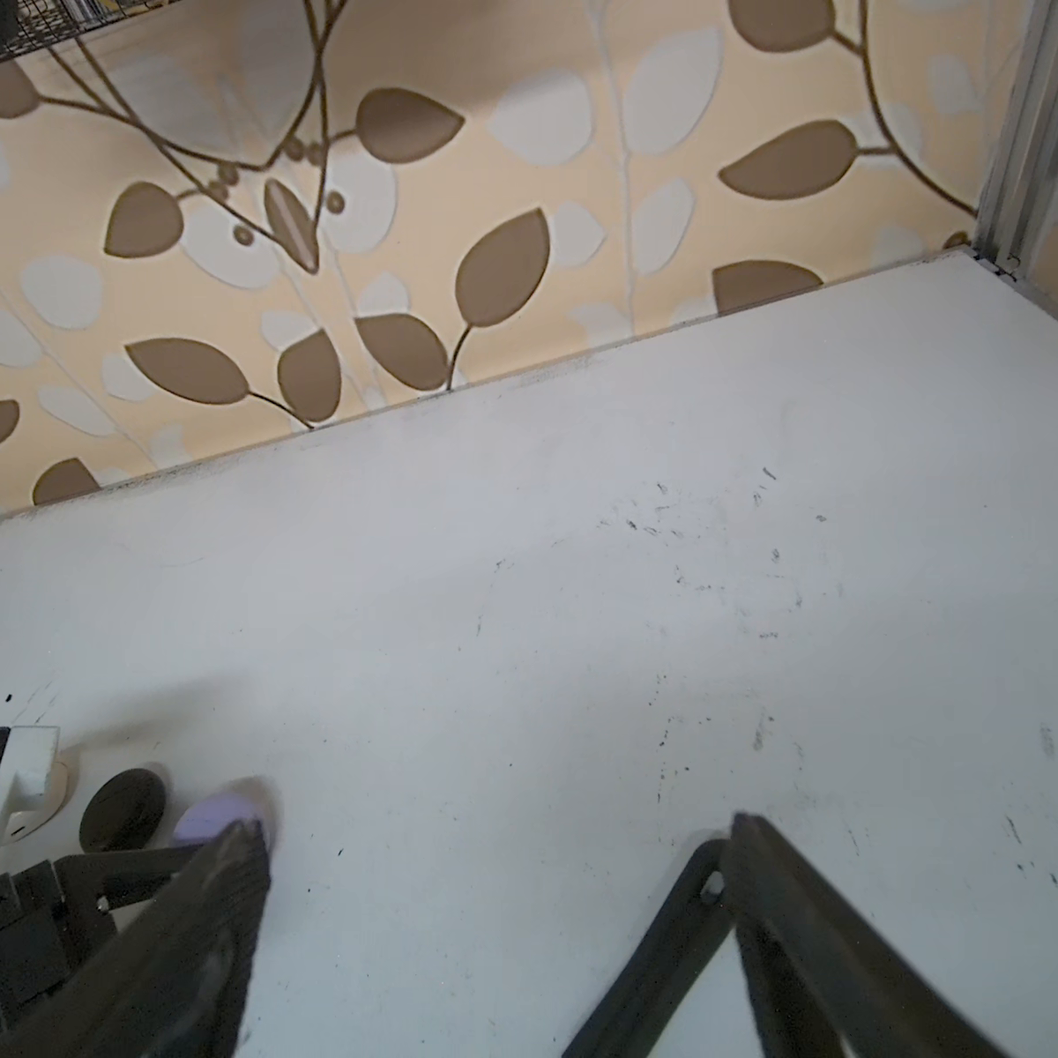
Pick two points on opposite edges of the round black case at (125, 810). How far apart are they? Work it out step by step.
Physical span ≈ 5.0 cm
Edges: (85, 810), (165, 810)
Span in the image = 165 - 85 = 80 px
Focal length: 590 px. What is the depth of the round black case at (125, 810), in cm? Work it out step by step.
Distance from the camera = focal length · physical span / span in the image = 590 · 5.0 / 80 = 36.9 cm
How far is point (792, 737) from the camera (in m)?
0.292
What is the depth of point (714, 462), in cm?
42.7
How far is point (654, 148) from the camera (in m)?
0.486
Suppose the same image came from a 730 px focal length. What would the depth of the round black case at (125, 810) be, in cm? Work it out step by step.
Distance from the camera = focal length · physical span / span in the image = 730 · 5.0 / 80 = 45.6 cm
